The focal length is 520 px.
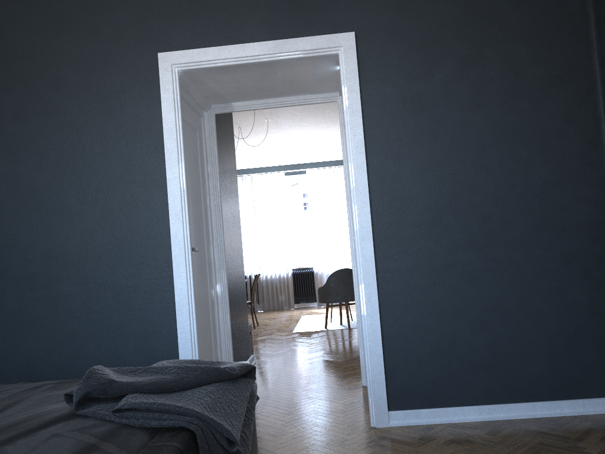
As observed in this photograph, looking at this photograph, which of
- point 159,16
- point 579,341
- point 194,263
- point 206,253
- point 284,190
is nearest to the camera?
point 579,341

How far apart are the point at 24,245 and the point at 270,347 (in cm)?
335

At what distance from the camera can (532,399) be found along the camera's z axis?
9.63 ft

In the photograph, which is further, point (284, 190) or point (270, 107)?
point (284, 190)

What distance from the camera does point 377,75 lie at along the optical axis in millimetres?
3064

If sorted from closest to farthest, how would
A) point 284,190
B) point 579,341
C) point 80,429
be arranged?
point 80,429
point 579,341
point 284,190

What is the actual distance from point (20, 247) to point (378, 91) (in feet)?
7.67

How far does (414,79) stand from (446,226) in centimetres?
88

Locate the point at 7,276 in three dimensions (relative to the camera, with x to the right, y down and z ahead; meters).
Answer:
(-1.78, 0.25, 3.16)

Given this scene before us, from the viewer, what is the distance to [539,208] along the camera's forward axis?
297 cm

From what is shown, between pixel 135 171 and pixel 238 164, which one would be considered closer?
pixel 135 171

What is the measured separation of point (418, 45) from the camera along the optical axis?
306cm

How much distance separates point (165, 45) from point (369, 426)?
8.35 feet

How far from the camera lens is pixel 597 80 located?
2.98 meters

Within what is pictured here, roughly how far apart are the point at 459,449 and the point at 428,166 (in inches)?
59.7

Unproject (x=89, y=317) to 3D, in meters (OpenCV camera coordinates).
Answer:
(-1.27, 0.49, 3.12)

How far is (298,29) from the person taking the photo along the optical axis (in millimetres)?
3106

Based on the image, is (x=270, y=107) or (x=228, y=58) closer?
(x=228, y=58)

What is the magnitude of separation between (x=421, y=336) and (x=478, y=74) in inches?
60.7

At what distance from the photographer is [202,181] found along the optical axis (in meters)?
3.88

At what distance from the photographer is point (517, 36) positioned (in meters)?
3.02

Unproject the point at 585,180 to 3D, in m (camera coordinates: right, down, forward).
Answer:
(1.60, -0.31, 2.96)

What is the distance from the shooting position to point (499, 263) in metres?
2.98
